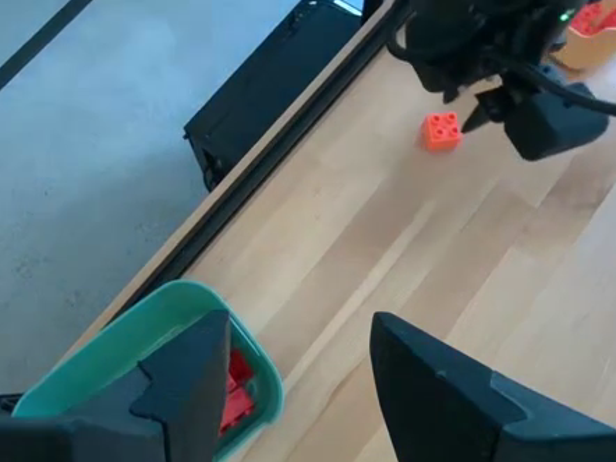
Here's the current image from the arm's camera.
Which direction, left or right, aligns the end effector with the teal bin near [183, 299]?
Left
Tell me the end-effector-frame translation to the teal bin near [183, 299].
Left: 81 millimeters / down: 121 millimeters / forward: 271 millimeters
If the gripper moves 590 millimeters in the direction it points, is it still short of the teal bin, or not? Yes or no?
No
